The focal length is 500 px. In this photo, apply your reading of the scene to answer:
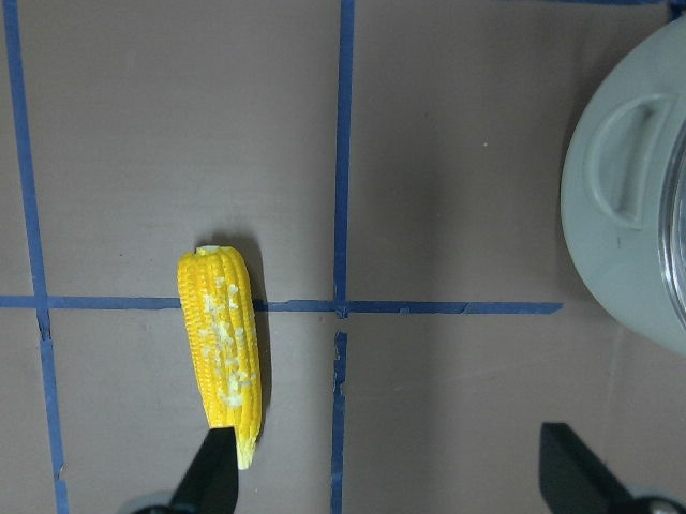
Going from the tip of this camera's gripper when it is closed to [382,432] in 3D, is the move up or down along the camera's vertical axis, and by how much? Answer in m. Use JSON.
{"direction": "down", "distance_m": 0.093}

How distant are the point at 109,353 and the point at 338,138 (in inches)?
9.93

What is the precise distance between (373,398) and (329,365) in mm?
48

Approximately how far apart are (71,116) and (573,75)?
0.373 metres

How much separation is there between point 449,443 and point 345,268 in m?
0.182

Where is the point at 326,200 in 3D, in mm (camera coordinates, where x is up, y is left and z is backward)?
(43, 17, -383)

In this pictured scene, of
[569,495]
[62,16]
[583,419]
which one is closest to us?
[569,495]

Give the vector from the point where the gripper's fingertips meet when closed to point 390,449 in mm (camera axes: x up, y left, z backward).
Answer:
(-110, -25, -270)

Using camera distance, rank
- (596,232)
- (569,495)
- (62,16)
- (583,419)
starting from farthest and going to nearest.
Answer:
(583,419) → (62,16) → (596,232) → (569,495)

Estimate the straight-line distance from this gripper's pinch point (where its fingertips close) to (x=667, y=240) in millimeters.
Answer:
199

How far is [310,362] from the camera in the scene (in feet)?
1.349

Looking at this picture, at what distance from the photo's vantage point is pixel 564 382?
0.424 m

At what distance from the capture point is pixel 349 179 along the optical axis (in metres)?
0.380

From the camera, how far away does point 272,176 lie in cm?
37.7

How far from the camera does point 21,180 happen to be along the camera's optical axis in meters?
0.370

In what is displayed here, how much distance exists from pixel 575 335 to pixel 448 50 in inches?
9.93

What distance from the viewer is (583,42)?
36.6 cm

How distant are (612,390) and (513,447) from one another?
0.321ft

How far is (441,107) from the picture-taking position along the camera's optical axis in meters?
0.372

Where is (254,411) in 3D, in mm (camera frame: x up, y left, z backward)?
(-121, 72, -384)

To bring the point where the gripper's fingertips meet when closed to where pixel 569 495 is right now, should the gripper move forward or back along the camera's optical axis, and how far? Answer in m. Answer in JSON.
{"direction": "back", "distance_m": 0.034}

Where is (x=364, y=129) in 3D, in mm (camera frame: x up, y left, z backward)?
(96, -13, -373)

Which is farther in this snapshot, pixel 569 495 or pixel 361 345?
pixel 361 345

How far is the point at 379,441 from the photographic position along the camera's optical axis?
1.407 ft

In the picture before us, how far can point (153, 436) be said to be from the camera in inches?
16.51

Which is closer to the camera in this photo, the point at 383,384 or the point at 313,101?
the point at 313,101

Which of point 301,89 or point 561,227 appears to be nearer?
point 301,89
